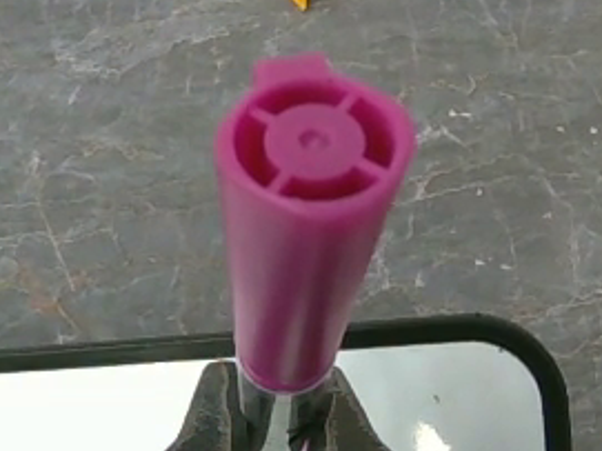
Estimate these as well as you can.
Q: How much further from the lens than the pink marker at column 303, row 225 is pixel column 412, row 85?
A: 13.5 inches
Q: How far from the camera would you say pixel column 263, row 118 is?
A: 2.5 inches
Q: Taking depth into account, what's the distance between pixel column 600, row 172 and the pink marker at column 303, row 225?
A: 12.9 inches
Q: depth of pixel column 214, row 89
A: 17.0 inches
